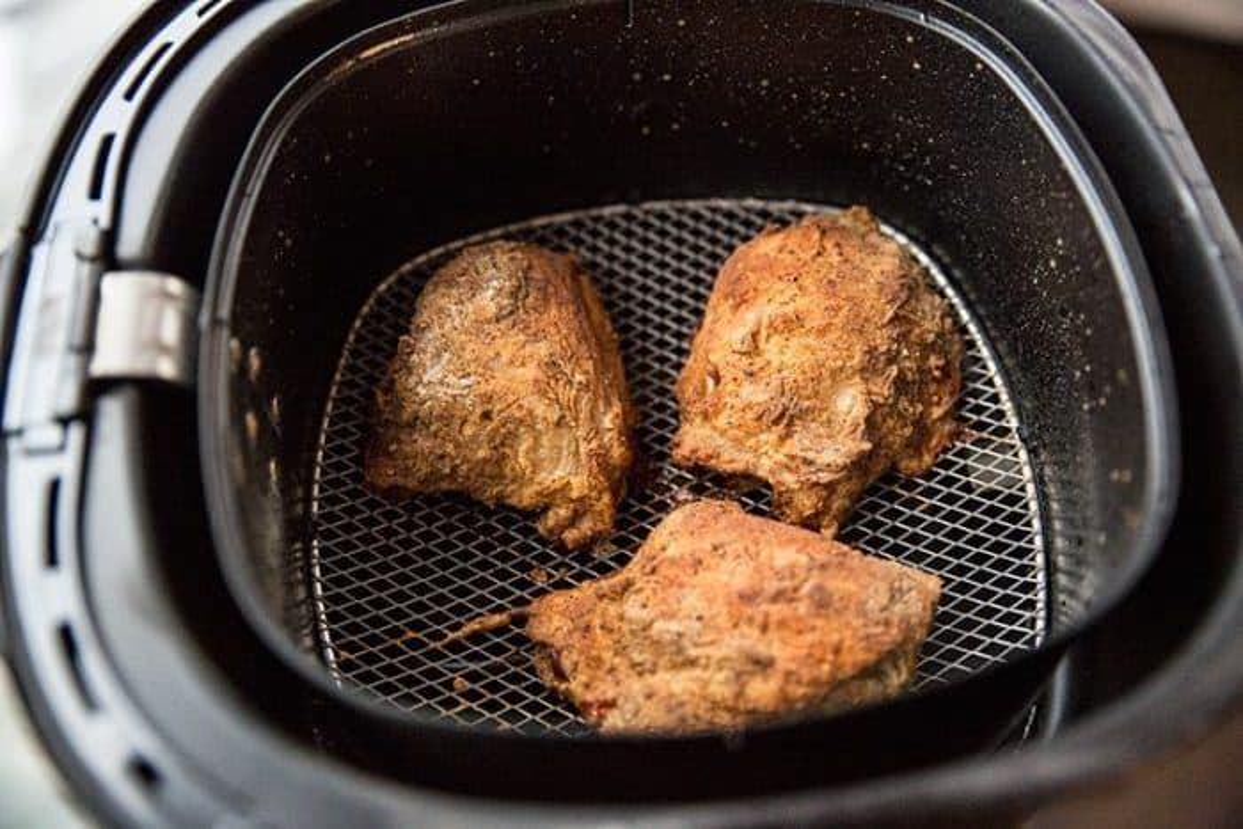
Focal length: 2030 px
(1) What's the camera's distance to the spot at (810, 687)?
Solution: around 500 millimeters
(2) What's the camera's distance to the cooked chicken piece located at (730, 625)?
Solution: around 507 millimeters
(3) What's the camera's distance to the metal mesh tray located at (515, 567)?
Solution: around 575 millimeters
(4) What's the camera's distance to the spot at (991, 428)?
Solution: around 591 millimeters
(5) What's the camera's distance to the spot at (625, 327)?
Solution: around 627 millimeters
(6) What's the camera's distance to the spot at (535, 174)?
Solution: around 635 millimeters
